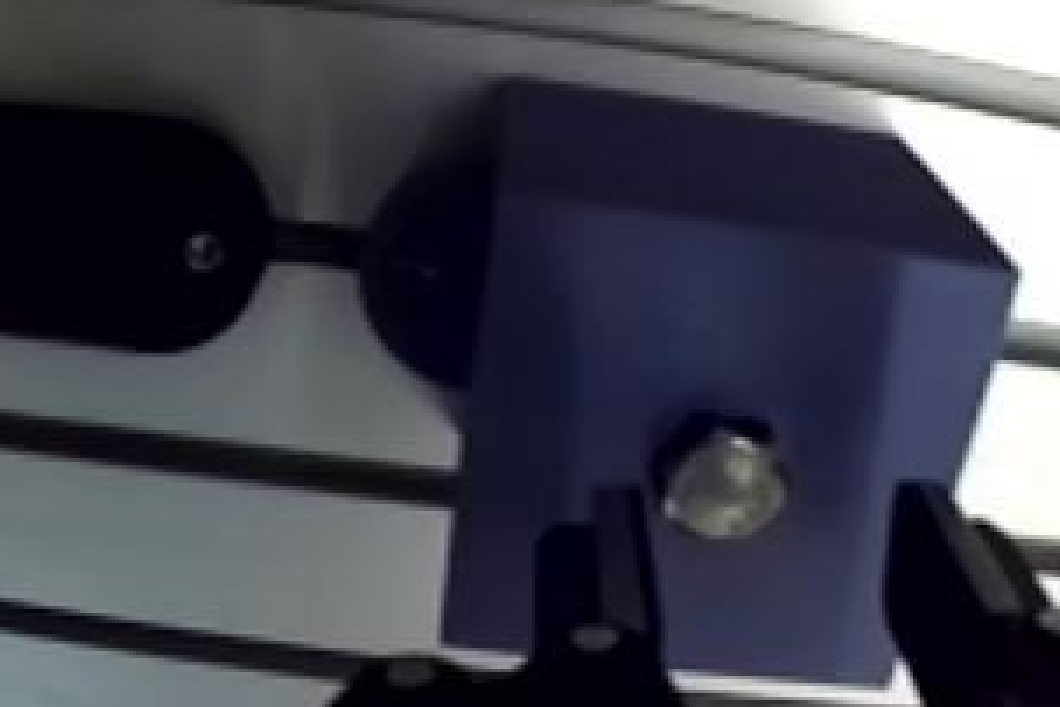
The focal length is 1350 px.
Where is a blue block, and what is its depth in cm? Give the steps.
Location: (743, 271)
Edge pixels: (477, 361), (975, 412)
Size in pixels = sqrt((975 - 477)^2 + (412 - 361)^2) = 501 px
Physical size: about 7.2 cm
Distance from the camera = focal length * physical size / size in pixels = 1350 * 7.2 / 501 = 19.4 cm
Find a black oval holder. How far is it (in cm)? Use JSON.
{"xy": [26, 222], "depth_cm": 23.5}
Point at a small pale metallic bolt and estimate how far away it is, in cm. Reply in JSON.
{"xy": [718, 467], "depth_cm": 18.6}
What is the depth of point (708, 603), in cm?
20.0
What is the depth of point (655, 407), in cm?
18.7
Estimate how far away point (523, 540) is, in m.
0.196
